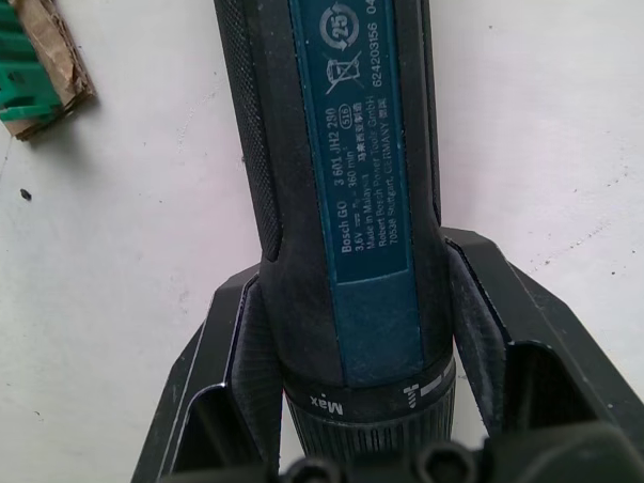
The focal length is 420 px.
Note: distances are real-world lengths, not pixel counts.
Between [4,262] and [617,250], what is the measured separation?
0.168 metres

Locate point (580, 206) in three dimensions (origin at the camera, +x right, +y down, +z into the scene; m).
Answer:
(0.064, -0.009, 0.103)

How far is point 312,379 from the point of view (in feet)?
0.264

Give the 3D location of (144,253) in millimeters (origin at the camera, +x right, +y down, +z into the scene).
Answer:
(-49, 3, 115)

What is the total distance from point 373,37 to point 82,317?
0.114 m

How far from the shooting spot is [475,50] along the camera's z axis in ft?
0.302

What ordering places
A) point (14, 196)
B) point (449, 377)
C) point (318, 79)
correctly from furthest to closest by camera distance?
point (14, 196) > point (449, 377) > point (318, 79)

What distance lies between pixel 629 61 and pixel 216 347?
0.102 m

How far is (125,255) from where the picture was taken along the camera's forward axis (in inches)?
4.57

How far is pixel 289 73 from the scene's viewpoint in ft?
0.204

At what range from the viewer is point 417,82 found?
0.217 feet

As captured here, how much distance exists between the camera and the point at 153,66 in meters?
0.098

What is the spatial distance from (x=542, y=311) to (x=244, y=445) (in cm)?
5.1

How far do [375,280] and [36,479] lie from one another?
146 millimetres

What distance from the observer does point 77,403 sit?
0.131 m

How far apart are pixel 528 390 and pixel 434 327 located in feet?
0.065

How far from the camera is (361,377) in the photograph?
0.253 ft

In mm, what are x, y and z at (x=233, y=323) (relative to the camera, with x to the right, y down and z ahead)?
(-15, 14, 72)

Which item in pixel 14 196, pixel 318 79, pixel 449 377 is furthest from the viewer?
pixel 14 196

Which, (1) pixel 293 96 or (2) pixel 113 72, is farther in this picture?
(2) pixel 113 72

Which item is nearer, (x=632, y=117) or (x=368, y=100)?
(x=368, y=100)

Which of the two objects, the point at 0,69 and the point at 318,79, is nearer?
the point at 318,79

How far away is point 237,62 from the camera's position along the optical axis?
0.065 m
